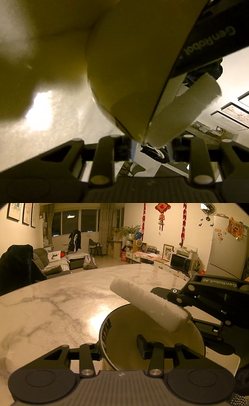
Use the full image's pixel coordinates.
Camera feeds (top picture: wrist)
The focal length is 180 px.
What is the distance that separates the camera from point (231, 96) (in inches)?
76.89

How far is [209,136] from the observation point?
4.252 meters

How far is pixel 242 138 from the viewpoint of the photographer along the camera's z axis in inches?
126.47

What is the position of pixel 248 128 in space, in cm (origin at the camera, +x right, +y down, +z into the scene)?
(218.8, 55.2, 257.6)

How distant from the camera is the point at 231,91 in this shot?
1842 millimetres

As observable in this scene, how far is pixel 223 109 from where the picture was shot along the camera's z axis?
2501 mm

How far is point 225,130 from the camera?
3555 mm

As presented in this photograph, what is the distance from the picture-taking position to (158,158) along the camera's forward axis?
3841 mm

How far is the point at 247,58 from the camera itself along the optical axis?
3.824 ft
